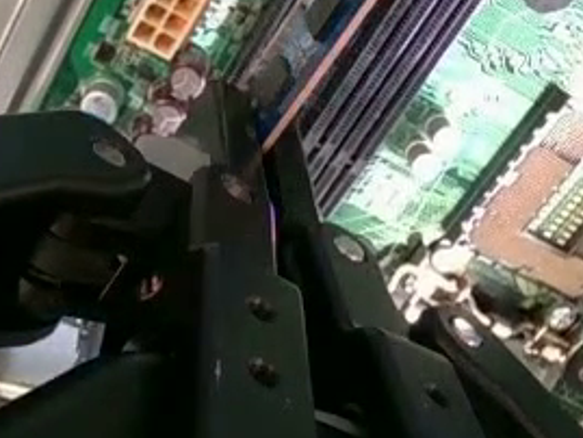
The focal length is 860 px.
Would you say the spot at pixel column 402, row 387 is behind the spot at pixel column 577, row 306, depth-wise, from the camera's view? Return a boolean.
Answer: false
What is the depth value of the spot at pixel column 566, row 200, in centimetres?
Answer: 20.3 cm
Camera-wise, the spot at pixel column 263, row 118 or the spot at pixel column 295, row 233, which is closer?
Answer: the spot at pixel column 295, row 233
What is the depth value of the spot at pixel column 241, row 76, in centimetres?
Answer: 16.7 cm
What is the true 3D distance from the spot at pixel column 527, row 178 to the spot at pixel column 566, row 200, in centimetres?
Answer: 1.2 cm
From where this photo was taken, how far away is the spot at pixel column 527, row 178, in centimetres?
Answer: 19.9 cm
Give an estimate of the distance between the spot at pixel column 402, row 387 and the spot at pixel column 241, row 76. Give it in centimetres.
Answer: 9.0 cm
